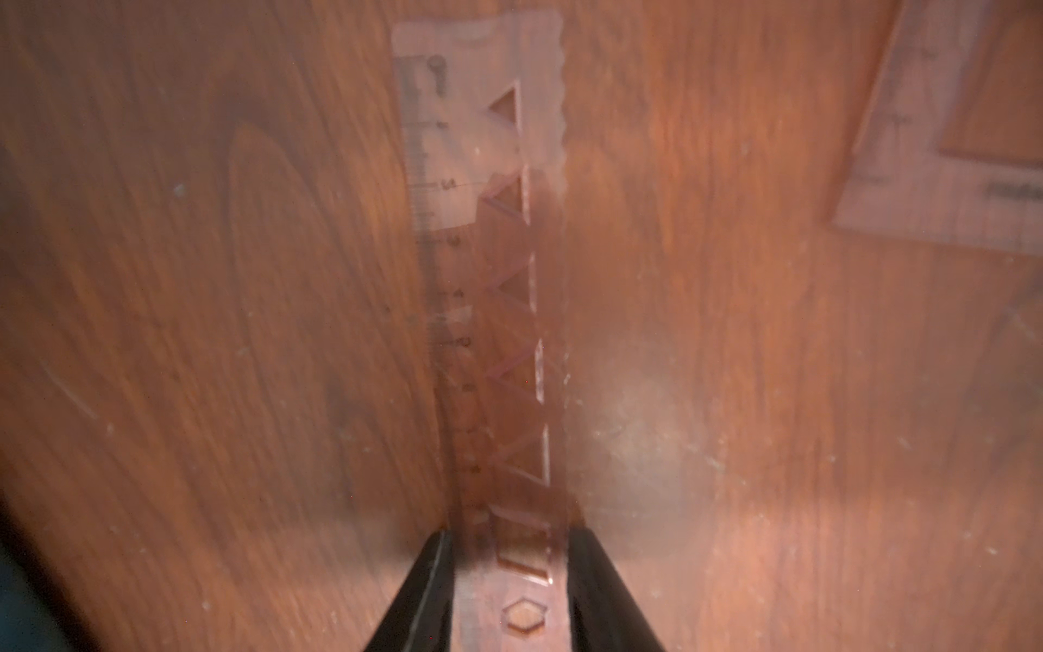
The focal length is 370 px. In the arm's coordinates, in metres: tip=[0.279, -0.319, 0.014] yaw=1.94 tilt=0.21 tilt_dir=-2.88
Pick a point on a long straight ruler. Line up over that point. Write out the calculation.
Long straight ruler: at (476, 71)
Where the gripper would land: (515, 534)
Error right in the picture: about -0.007 m
Error up in the picture: about 0.100 m
Picture right, in the arm's axes = (cos(yaw), sin(yaw)) = (cos(1.94), sin(1.94)) = (-0.361, 0.933)
Picture up, in the arm's axes = (-sin(yaw), cos(yaw)) = (-0.933, -0.361)
Move = error right * picture right + error up * picture up = -0.007 * (-0.361, 0.933) + 0.100 * (-0.933, -0.361) = (-0.091, -0.043) m
New position = tip + move = (0.279, -0.319) + (-0.091, -0.043) = (0.188, -0.362) m
Length of the move = sqrt((-0.091)^2 + (-0.043)^2) = 0.101 m
Already lined up (within 0.02 m)? 0.101 >= 0.02, so no
